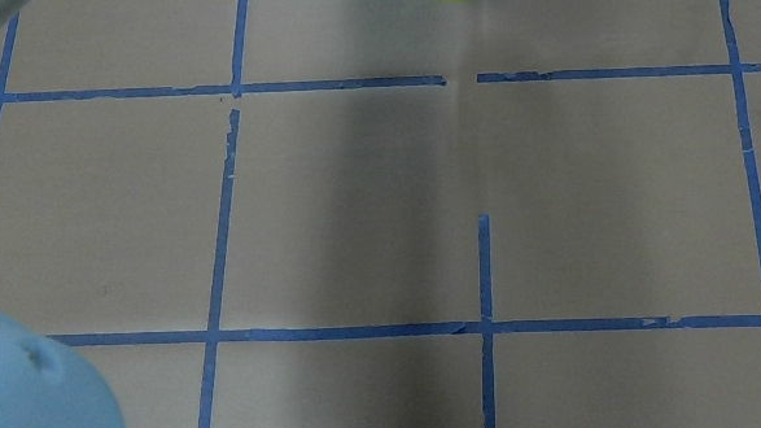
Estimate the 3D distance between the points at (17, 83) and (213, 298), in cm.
31.4
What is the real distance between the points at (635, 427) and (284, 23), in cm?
50.4
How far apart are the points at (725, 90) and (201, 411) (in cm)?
55.4
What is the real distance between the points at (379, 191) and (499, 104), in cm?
14.2
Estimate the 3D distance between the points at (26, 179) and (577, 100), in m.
0.533
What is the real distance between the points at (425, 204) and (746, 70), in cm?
33.2
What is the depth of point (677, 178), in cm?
83.1
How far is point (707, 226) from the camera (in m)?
0.812
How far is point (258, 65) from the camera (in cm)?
90.4
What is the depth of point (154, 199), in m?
0.855
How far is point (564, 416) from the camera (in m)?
0.752
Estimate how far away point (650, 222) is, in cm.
82.0
